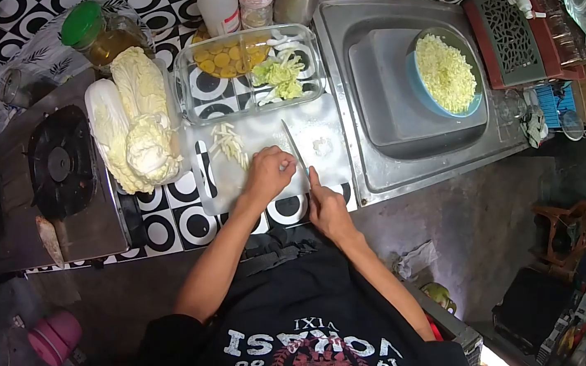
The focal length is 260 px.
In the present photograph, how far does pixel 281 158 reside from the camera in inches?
18.96

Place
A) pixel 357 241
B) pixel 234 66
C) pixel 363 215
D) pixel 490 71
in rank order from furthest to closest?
pixel 363 215, pixel 490 71, pixel 234 66, pixel 357 241

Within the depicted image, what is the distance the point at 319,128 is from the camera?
528mm

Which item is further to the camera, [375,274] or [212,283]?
[375,274]

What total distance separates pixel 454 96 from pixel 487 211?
1.581 metres

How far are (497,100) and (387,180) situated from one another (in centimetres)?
49.4

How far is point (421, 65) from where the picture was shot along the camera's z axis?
43.8 centimetres

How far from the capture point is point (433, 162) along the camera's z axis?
1.861 feet

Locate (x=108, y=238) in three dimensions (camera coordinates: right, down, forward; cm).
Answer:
(-35.4, 10.9, 38.7)

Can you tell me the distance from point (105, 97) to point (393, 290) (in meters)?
0.580

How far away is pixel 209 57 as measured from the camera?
18.82 inches

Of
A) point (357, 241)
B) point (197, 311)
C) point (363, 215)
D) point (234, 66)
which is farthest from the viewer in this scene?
point (363, 215)

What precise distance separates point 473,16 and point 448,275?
1.708 meters

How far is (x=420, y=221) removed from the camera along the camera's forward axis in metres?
1.421

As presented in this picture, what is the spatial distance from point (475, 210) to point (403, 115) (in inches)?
58.31

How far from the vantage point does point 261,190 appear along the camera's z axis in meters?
0.445

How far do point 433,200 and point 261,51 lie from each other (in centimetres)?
137.3

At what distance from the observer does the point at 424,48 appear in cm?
43.8

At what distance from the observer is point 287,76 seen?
47.8 centimetres

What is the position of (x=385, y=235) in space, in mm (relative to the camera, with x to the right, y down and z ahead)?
(552, 315, 1431)

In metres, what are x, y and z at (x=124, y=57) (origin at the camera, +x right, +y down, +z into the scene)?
(-0.289, -0.215, 0.325)

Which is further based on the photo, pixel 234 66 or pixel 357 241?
pixel 234 66
